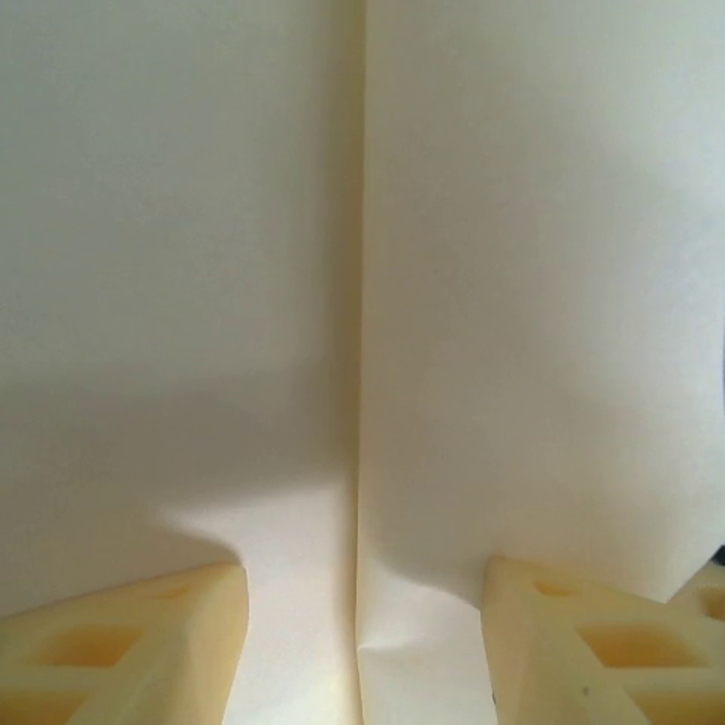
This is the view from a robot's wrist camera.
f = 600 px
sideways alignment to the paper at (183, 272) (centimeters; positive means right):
-1.9
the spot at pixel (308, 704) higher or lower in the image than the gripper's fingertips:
lower
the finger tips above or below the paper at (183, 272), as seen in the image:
below
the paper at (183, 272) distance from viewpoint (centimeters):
6.4
